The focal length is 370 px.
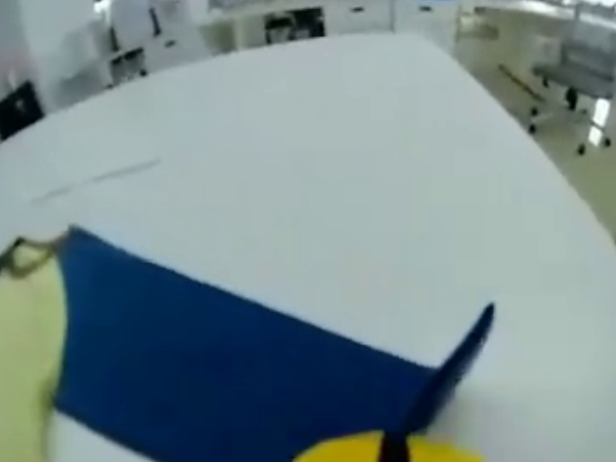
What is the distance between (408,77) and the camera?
54.7 centimetres

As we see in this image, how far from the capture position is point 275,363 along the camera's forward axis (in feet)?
0.672

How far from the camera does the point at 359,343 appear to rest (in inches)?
8.10

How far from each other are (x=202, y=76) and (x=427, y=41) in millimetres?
523

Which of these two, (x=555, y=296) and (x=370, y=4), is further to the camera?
(x=370, y=4)

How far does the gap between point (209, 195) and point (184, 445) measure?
9.65 inches

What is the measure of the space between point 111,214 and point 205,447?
29.9 centimetres

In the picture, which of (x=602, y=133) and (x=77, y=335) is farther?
(x=602, y=133)

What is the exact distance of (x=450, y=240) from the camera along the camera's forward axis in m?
0.262

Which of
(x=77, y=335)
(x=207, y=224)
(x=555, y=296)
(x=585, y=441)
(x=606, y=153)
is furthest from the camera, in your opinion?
(x=606, y=153)

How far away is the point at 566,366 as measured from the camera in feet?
0.550

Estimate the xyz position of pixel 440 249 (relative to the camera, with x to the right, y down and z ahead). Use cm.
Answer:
(9.7, 1.3, 25.8)

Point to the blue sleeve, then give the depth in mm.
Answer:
(231, 375), 203 mm

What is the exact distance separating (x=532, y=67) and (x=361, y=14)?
43.90 inches

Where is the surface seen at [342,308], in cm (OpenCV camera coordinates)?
(2.1, 5.0, 23.3)

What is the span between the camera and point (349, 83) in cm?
55.2

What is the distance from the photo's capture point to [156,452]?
17.2 centimetres

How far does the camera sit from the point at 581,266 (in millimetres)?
219
